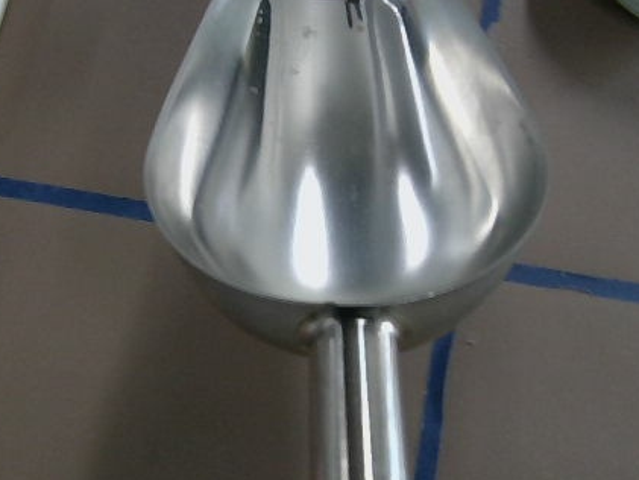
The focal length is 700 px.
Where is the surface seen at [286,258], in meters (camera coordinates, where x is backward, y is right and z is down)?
(-0.159, -0.008, 0.004)

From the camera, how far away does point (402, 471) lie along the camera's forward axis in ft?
0.39

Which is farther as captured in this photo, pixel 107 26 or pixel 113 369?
pixel 107 26

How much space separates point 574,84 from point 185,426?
10.20 inches

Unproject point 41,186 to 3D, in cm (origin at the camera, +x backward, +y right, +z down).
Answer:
(-34.4, -13.8, -2.7)

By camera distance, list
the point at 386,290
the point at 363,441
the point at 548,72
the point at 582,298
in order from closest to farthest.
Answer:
1. the point at 363,441
2. the point at 386,290
3. the point at 582,298
4. the point at 548,72

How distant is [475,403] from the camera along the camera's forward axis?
333 mm

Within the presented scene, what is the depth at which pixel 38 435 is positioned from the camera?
0.32 m

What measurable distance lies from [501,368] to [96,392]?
19.1 centimetres

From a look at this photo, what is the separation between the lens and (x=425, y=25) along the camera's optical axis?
0.18 metres

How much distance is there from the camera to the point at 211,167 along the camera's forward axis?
6.43 inches

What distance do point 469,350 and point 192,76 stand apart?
0.712 feet

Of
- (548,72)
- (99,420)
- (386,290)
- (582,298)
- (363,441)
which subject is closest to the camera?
(363,441)

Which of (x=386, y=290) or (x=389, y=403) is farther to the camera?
(x=386, y=290)

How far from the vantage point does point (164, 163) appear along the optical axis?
0.16 metres

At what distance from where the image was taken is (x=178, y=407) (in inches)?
12.84

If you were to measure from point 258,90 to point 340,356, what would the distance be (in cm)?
7.7

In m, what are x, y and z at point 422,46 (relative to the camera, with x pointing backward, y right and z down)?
(-0.177, 0.026, -0.049)

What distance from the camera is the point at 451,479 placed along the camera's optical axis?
0.33m

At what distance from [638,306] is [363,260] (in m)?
0.24

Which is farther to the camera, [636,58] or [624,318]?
[636,58]

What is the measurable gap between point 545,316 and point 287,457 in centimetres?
14.0

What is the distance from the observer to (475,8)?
37.4 centimetres
